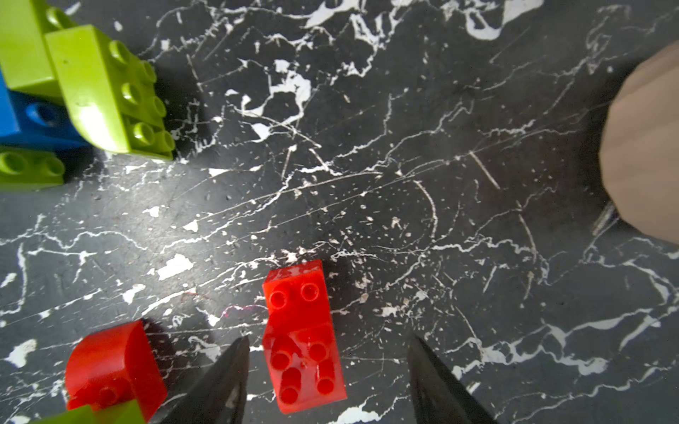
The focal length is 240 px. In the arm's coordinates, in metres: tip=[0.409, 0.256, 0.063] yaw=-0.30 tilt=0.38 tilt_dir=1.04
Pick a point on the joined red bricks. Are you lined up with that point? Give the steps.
Joined red bricks: pixel (303, 337)
Where the gripper would land: (328, 330)
Gap right in the picture ≈ -0.011 m
Gap up in the picture ≈ -0.002 m
Picture right, in the arm's axes = (cos(yaw), sin(yaw)) = (cos(-0.30), sin(-0.30)) = (0.955, -0.296)
Picture up, in the arm's axes = (-sin(yaw), cos(yaw)) = (0.296, 0.955)
Move = gap right × picture right + gap up × picture up = -0.011 × (0.955, -0.296) + (-0.002) × (0.296, 0.955) = (-0.011, 0.001) m
Goal = tip + move = (0.409, 0.256) + (-0.011, 0.001) = (0.398, 0.257) m
Length of the move = √((-0.011)² + 0.001²) = 0.011 m
Lined up (within 0.02 m)? 0.011 < 0.02, so yes
